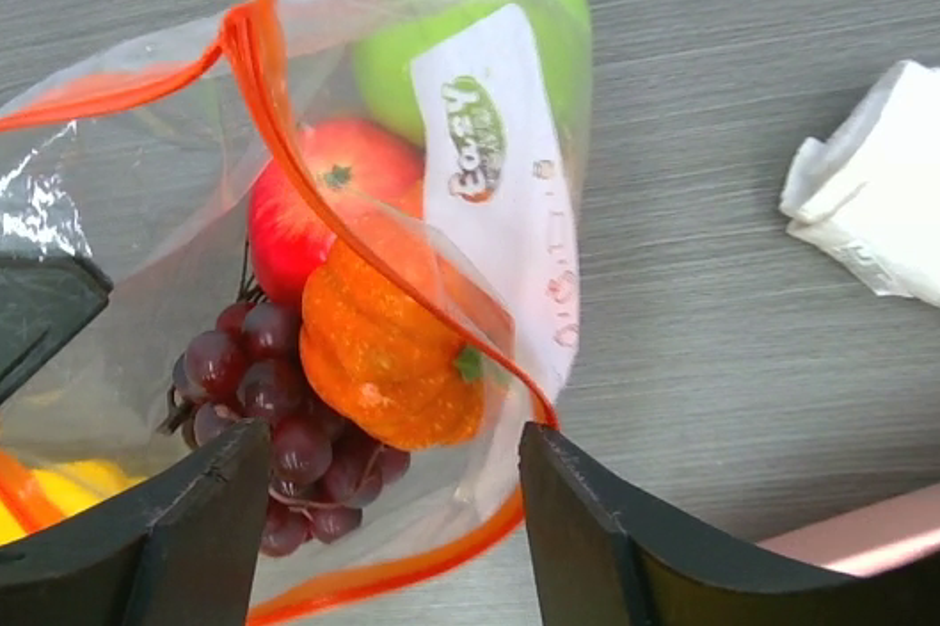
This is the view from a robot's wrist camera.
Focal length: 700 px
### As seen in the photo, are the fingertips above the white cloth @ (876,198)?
No

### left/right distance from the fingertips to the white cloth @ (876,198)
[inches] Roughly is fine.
8 inches right

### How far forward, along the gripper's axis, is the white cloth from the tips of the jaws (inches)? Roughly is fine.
About 6 inches

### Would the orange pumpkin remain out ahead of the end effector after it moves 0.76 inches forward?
Yes

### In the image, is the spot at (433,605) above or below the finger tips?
Below

